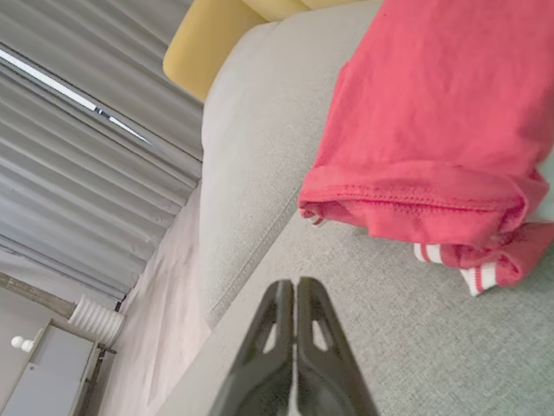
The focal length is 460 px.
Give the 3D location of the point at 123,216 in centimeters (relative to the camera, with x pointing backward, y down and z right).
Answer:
(-390.2, 7.9, -128.9)

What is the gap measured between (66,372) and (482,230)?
9.934 ft

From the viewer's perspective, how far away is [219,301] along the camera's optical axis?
640 millimetres

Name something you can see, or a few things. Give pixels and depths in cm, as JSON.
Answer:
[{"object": "garment", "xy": [485, 82], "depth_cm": 17.6}]

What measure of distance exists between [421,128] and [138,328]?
9.647 ft

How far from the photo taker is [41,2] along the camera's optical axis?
3.343 m

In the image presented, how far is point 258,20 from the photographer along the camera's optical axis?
264.6 cm

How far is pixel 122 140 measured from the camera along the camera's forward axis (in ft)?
12.140

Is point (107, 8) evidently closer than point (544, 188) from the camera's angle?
No

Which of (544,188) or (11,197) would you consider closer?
(544,188)

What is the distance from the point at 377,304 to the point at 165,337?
2.100 meters

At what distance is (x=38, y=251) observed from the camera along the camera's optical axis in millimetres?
3912

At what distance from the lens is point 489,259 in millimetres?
168

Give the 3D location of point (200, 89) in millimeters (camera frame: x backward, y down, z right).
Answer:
(-2831, -701, -452)

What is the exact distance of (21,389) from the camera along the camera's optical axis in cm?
240.0

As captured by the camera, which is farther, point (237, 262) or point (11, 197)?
point (11, 197)

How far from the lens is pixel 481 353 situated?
16.5 cm
